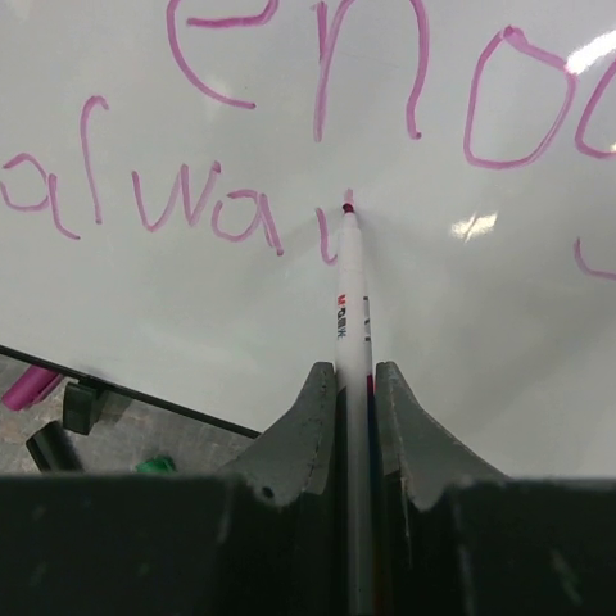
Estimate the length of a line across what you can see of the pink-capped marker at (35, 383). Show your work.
True span ≈ 2.7 cm
Edges: (11, 410), (49, 369)
Span in the image = √((49 − 11)² + (410 − 369)²) = 56 px
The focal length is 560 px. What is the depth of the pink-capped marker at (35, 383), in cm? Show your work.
Depth = focal length × true span ÷ span in the image = 560 × 2.7 ÷ 56 = 27.0 cm
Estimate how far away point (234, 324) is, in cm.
23.3
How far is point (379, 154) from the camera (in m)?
0.177
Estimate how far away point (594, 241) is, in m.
0.182
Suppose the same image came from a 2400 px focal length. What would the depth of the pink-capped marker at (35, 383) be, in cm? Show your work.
Depth = focal length × true span ÷ span in the image = 2400 × 2.7 ÷ 56 = 115.7 cm
